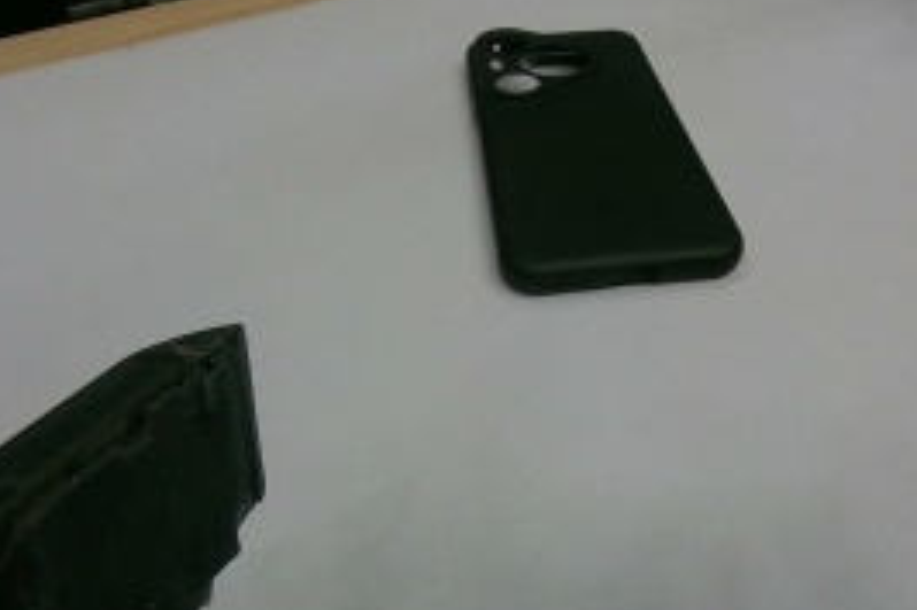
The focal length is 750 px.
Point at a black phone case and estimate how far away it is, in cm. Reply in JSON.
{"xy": [608, 208], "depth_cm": 24.5}
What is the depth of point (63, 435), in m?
0.07
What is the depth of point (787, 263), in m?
0.24
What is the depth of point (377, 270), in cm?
23.9
